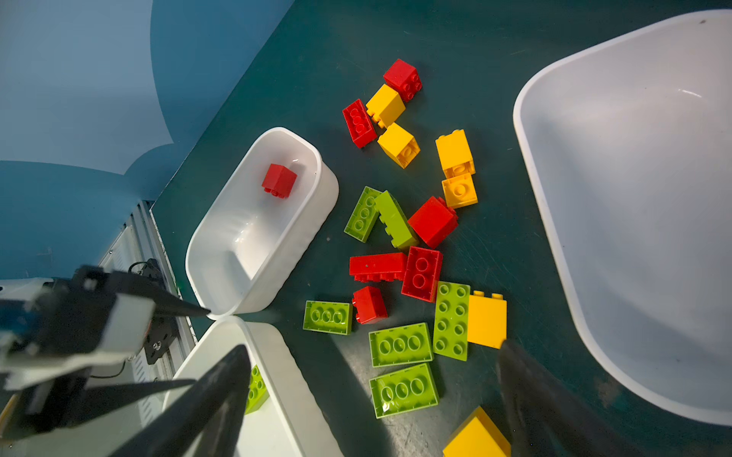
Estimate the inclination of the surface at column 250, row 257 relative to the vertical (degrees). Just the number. 87
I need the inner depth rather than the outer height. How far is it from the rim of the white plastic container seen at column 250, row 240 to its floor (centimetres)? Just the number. 6.3
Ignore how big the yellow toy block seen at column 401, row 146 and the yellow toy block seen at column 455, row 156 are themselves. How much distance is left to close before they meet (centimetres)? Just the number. 3.0
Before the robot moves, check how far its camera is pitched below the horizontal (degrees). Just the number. 58
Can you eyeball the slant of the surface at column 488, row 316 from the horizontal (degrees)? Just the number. 3
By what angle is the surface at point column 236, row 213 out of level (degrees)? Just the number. 81
